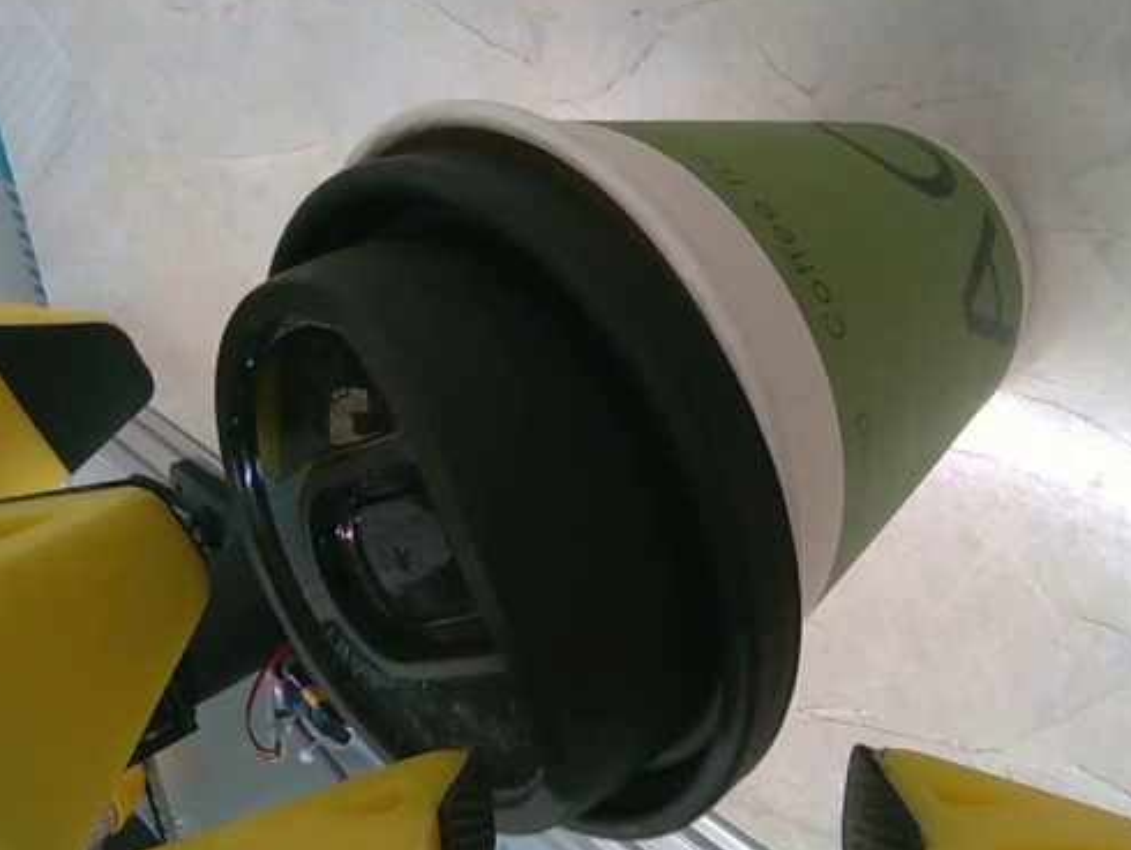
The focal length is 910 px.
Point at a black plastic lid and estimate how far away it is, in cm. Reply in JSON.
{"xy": [495, 451], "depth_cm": 8.0}
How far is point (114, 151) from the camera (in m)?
0.414
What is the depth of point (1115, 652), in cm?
18.9
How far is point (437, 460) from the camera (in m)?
0.078
